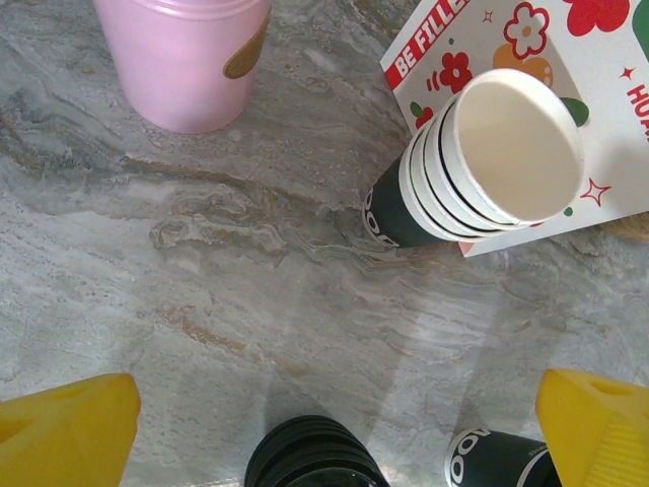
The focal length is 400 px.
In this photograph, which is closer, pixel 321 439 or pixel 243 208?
pixel 321 439

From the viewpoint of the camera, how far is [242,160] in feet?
1.097

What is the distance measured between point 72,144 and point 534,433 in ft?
1.540

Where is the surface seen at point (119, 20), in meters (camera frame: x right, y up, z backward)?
(-0.114, 0.121, -0.213)

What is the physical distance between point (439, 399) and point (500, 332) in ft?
0.295

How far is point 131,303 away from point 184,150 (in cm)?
12.6

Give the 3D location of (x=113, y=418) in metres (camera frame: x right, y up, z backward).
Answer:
(-0.046, -0.037, -0.084)

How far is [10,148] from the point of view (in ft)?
0.933

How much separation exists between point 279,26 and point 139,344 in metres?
0.300

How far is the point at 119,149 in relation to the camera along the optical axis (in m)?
0.306

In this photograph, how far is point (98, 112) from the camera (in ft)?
1.006

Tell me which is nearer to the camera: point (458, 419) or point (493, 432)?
point (493, 432)

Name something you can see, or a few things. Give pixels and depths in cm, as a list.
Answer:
- bag (568, 51): 23.7 cm
- pink cup (188, 61): 23.4 cm

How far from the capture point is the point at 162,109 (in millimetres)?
291

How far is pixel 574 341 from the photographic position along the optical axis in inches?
15.91

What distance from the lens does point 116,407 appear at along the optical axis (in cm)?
8.5

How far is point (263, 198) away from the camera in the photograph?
334 mm

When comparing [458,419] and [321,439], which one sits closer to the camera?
[321,439]
